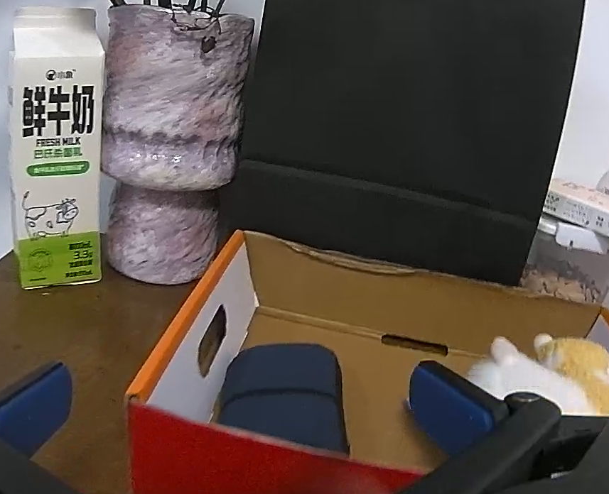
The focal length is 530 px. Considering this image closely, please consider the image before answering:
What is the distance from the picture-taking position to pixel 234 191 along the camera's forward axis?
1.393 ft

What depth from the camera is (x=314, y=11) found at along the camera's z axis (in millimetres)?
375

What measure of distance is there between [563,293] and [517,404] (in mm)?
385

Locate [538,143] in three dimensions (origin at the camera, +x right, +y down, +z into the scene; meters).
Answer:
(0.189, -0.080, 0.390)

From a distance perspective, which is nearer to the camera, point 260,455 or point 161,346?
point 260,455

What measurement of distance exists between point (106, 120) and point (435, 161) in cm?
26.7

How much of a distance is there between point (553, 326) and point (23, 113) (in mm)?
466

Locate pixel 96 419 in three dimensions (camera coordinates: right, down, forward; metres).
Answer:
(-0.124, 0.106, 0.293)

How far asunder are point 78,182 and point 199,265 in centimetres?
13.4

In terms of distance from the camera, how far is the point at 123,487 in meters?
0.25

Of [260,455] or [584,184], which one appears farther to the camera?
[584,184]

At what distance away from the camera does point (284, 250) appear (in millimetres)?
425

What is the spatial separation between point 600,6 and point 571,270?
274 millimetres

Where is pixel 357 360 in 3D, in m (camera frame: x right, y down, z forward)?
(0.043, 0.089, 0.409)

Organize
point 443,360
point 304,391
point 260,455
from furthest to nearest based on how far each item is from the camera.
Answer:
point 443,360 → point 304,391 → point 260,455

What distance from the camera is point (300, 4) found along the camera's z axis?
37.3 cm

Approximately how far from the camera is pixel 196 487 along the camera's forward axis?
232 millimetres

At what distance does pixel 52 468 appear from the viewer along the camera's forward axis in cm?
24.8

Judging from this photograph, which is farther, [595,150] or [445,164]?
[595,150]

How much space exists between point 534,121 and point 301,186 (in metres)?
0.20

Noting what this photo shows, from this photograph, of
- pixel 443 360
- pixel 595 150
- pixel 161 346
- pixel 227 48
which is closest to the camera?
pixel 161 346

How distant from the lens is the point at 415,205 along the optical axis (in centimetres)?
41.9

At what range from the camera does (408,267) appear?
0.42 metres
